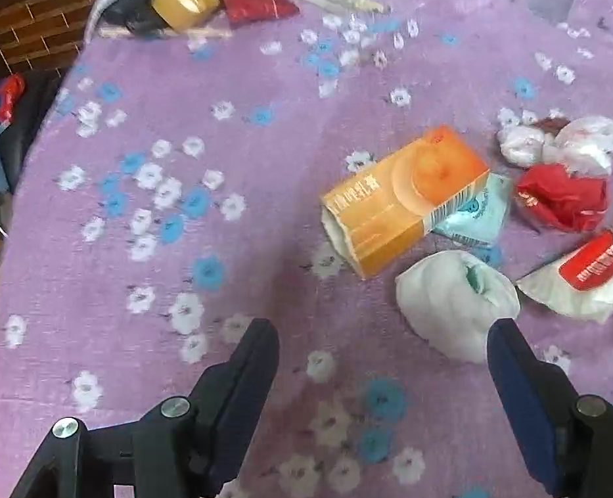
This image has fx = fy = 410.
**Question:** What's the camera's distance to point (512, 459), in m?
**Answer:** Approximately 0.187m.

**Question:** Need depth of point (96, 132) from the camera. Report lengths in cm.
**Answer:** It's roughly 33.7cm from the lens.

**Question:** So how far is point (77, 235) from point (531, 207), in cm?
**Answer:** The distance is about 33.1cm.

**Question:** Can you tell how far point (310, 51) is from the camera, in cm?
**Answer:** It's about 37.1cm away.

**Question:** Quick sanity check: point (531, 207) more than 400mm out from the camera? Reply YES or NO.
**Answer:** NO

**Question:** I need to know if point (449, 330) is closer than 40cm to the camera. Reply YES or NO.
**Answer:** YES

